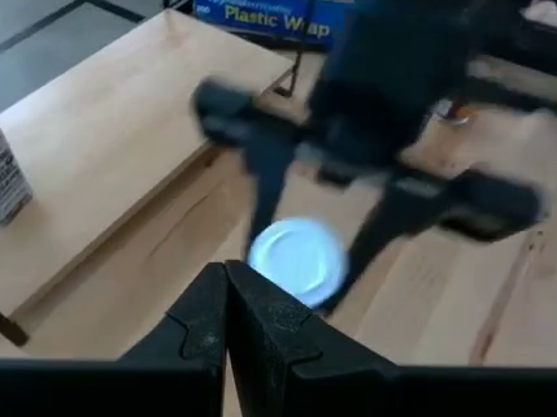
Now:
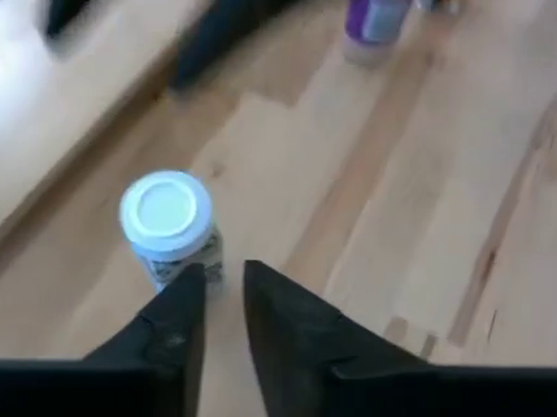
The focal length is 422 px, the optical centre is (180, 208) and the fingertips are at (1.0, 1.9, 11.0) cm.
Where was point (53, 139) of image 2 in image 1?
[124, 189]
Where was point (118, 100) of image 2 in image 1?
[184, 162]
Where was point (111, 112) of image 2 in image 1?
[176, 171]
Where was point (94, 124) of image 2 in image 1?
[163, 179]
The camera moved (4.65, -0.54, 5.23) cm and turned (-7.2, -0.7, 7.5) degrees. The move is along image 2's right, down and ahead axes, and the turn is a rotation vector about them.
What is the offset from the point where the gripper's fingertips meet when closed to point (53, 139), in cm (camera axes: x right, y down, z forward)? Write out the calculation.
In image 1: (124, 189)
Lens distortion: small
Corrected for the turn = (124, 189) rotated by (7.2, 0.7, -7.5) degrees = (123, 143)
Parallax in x = 123 - 53 = 70 px
Pixels from centre = 123 - 180 = -57 px
Depth = (focal length * move right - pixels from centre * move ahead) / parallax = (422 * 4.65 - (-57) * 5.23) / 70 = (1962.3 - (-298.11)) / 70 = 2260.41 / 70 = 32.3 cm
Right of the camera = (x - centre x) * depth / focal length = (53 - 180) * 32.3 / 422 = -9.7 cm
Down from the camera = (y - centre y) * depth / focal length = (139 - 208) * 32.3 / 422 = -5.3 cm
Offset = (right, down, depth) - fingertips = (-9.7, -5.3, 32.3) - (1.0, 1.9, 11.0) = (-10.7, -7.2, 21.3) cm
Between the fingers? no
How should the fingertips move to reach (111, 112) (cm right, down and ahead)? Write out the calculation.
In image 1: (176, 171)
Lens distortion: small
Corrected for the turn = (176, 171) rotated by (7.2, 0.7, -7.5) degrees = (173, 117)
Parallax in x = 173 - 111 = 62 px
Pixels from centre = 173 - 180 = -7 px
Depth = (focal length * move right - pixels from centre * move ahead) / parallax = (422 * 4.65 - (-7) * 5.23) / 62 = (1962.3 - (-36.61)) / 62 = 1998.91 / 62 = 32.2 cm
Right of the camera = (x - centre x) * depth / focal length = (111 - 180) * 32.2 / 422 = -5.3 cm
Down from the camera = (y - centre y) * depth / focal length = (112 - 208) * 32.2 / 422 = -7.3 cm
Offset = (right, down, depth) - fingertips = (-5.3, -7.3, 32.2) - (1.0, 1.9, 11.0) = (-6.3, -9.2, 21.2) cm
Between the fingers? no
